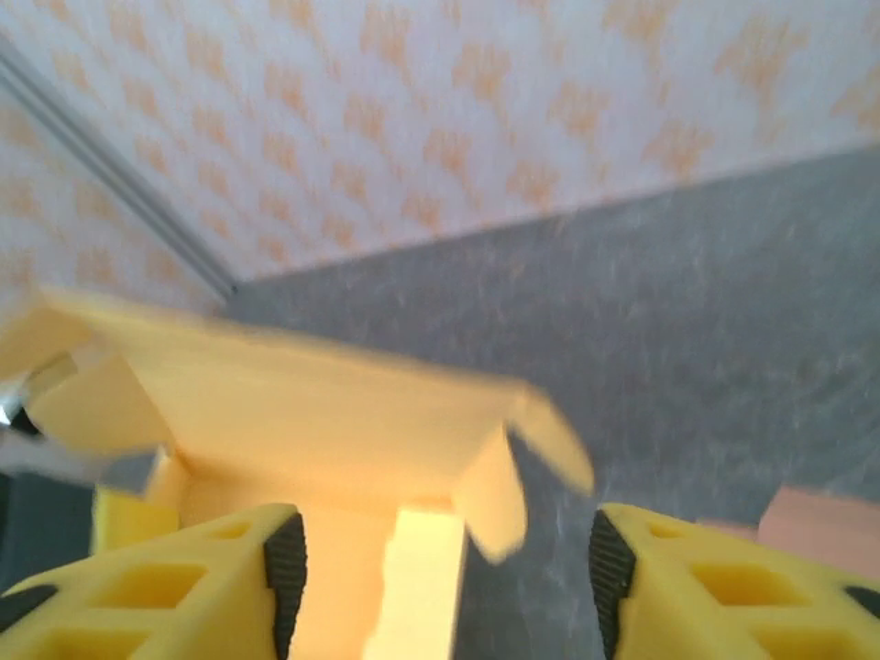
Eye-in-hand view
does the tool need to go right to center on the yellow paper box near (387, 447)
Reply YES or NO.
NO.

20 centimeters forward along the gripper axis — would that still leave it short of the yellow paper box? Reply YES or NO.
NO.

